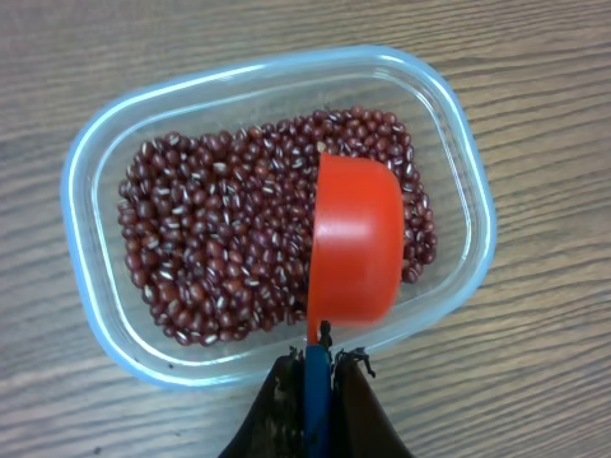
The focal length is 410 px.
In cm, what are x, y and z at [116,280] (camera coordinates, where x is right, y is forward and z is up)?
(-6.9, 15.5, -1.9)

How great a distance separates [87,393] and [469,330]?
20.3cm

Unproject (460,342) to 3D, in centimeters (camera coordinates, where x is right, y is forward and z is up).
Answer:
(8.7, 22.9, -6.4)

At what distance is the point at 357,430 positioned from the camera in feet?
0.198

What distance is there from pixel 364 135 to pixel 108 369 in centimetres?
17.2

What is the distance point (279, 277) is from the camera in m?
0.185

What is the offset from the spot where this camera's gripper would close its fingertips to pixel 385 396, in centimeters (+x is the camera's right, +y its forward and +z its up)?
(3.8, 12.7, -5.6)

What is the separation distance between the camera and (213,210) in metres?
0.180

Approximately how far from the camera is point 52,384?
20.9 cm

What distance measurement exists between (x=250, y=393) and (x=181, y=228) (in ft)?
0.317

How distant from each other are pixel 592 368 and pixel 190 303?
23.1 cm

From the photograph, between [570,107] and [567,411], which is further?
[570,107]

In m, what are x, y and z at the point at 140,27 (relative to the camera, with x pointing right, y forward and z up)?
(-0.092, 0.235, 0.113)

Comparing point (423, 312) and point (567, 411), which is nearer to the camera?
point (423, 312)

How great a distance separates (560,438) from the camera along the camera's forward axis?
227 millimetres

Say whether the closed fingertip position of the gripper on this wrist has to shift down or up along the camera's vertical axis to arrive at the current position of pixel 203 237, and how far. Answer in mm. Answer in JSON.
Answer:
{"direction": "up", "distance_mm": 31}

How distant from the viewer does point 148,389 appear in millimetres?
212

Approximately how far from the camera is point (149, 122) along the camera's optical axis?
0.534ft

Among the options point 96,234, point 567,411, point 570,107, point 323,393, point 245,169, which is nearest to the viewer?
point 323,393

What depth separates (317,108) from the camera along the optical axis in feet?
0.626

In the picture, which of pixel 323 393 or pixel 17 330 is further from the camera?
pixel 17 330

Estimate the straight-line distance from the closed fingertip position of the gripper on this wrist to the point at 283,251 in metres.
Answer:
0.096

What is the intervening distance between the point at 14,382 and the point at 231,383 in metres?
0.131

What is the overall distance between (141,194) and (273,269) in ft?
0.206

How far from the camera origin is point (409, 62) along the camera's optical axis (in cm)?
16.6

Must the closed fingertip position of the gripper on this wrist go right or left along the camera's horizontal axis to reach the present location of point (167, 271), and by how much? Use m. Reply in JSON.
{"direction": "left", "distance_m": 0.061}

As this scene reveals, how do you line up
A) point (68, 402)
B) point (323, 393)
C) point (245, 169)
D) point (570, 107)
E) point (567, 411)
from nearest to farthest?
1. point (323, 393)
2. point (245, 169)
3. point (68, 402)
4. point (567, 411)
5. point (570, 107)
